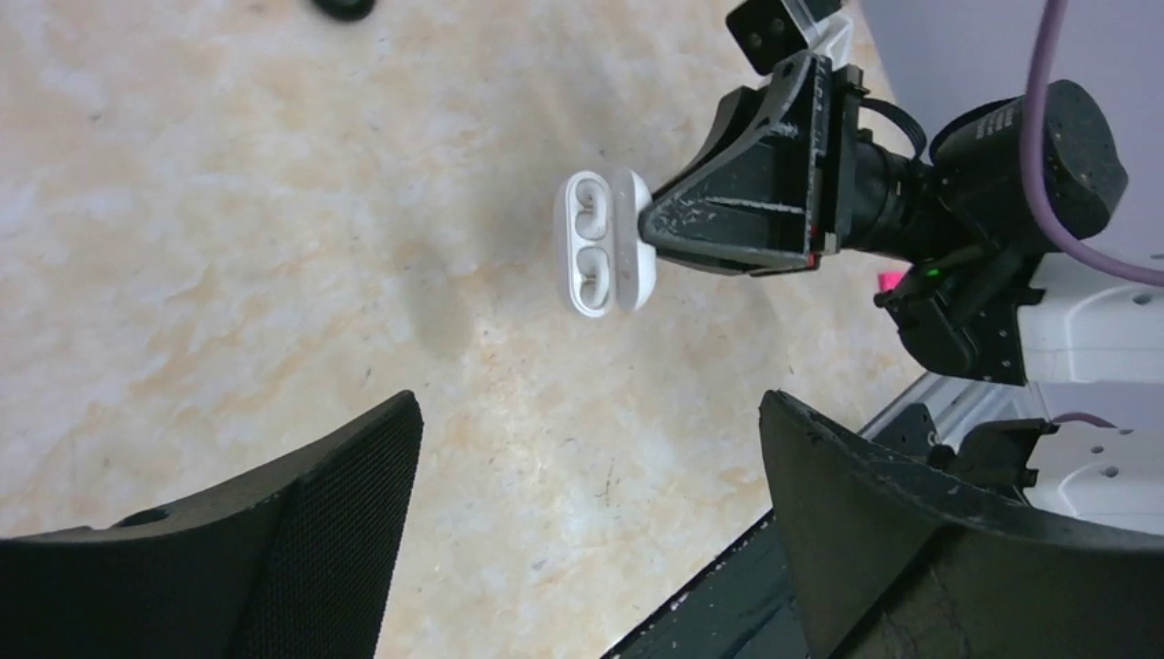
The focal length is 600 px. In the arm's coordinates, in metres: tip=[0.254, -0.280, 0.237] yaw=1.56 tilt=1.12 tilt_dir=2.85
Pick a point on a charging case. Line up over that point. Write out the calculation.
Charging case: at (600, 243)
Where the gripper would land: (402, 423)
Error right in the picture ≈ 0.056 m
Error up in the picture ≈ 0.079 m
Picture right, in the arm's axes = (cos(yaw), sin(yaw)) = (cos(1.56), sin(1.56)) = (0.011, 1.000)
Picture up, in the arm's axes = (-sin(yaw), cos(yaw)) = (-1.000, 0.011)
Move = error right × picture right + error up × picture up = 0.056 × (0.011, 1.000) + 0.079 × (-1.000, 0.011) = (-0.078, 0.057) m
Target = tip + move = (0.254, -0.280) + (-0.078, 0.057) = (0.176, -0.223) m
Distance to move = √((-0.078)² + 0.057²) = 0.097 m
Already lined up (within 0.02 m)? 0.097 ≥ 0.02, so no
